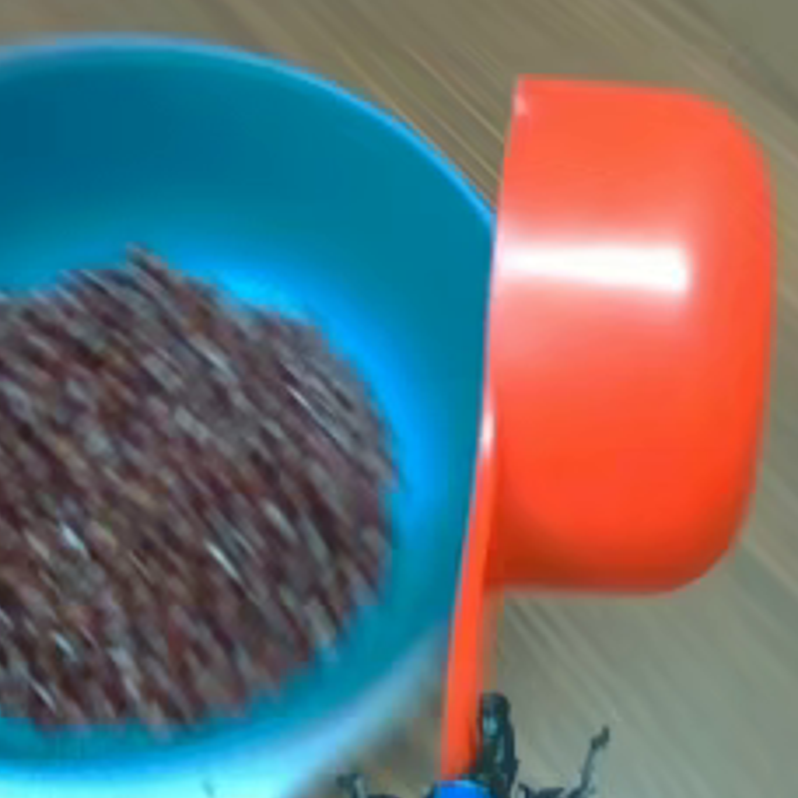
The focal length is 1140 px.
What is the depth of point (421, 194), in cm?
26.0
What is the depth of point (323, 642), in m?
0.259
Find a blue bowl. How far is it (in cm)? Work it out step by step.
Position in the image: (64, 152)
Edge pixels: (28, 773), (89, 40)
Size in the image = √((89 - 28)² + (773 - 40)²) = 736 px
Real size ≈ 15.9 cm
Distance from the camera = focal length · real size / size in the image = 1140 · 15.9 / 736 = 24.6 cm
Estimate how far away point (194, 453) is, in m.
0.273
